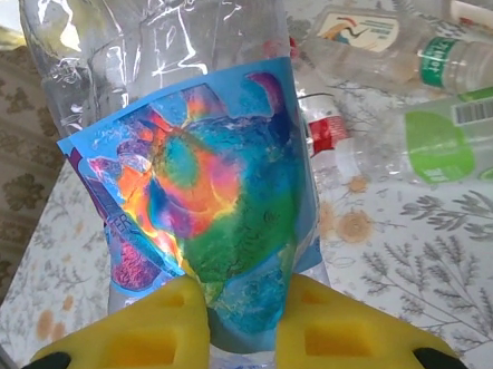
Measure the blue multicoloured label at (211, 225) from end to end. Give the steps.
True size ≈ 4.3 cm
Edges: (169, 87), (244, 333)
Size in the image = √((244 - 169)² + (333 - 87)²) = 257 px
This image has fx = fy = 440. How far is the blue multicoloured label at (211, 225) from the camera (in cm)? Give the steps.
Distance from the camera = focal length · true size / size in the image = 440 · 4.3 / 257 = 7.4 cm
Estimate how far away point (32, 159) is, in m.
0.77
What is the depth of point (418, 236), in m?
0.34
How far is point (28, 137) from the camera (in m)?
0.76
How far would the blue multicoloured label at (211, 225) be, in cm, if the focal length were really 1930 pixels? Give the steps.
Distance from the camera = focal length · true size / size in the image = 1930 · 4.3 / 257 = 32.3 cm
